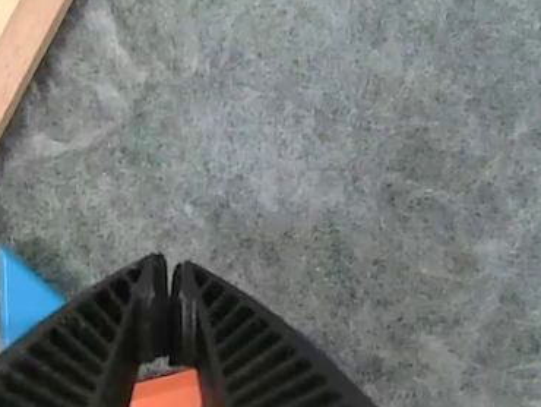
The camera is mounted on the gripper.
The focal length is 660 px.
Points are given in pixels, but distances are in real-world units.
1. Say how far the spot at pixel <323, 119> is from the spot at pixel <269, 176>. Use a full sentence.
Taking depth into account, the spot at pixel <323, 119> and the spot at pixel <269, 176> are 2.3 cm apart.
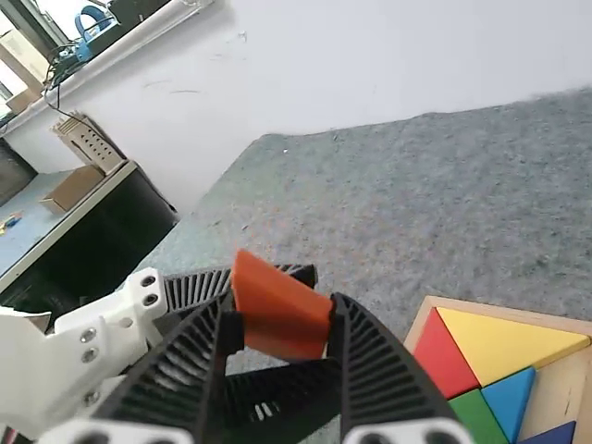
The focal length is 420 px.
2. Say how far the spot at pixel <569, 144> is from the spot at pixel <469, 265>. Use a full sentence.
Taking depth into account, the spot at pixel <569, 144> and the spot at pixel <469, 265> are 16.3 cm apart.
